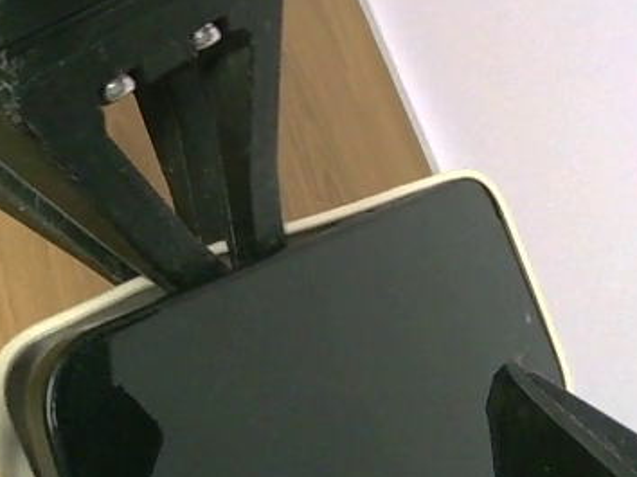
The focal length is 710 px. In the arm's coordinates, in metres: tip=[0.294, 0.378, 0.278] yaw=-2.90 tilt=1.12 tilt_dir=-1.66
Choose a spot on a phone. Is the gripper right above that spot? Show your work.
Phone: at (269, 434)
Where the gripper would land: (166, 439)
Gap right in the image ≈ 0.022 m
Gap up in the image ≈ 0.004 m
Image right, in the arm's axes = (cos(yaw), sin(yaw)) = (cos(-2.90), sin(-2.90)) = (-0.971, -0.239)
Image up, in the arm's axes = (-sin(yaw), cos(yaw)) = (0.239, -0.971)
Move = gap right × image right + gap up × image up = 0.022 × (-0.971, -0.239) + 0.004 × (0.239, -0.971) = (-0.020, -0.009) m
Target = tip + move = (0.294, 0.378) + (-0.020, -0.009) = (0.274, 0.369) m
Length of the move = √((-0.020)² + (-0.009)²) = 0.022 m
Lined up (within 0.02 m)? 0.022 ≥ 0.02, so no
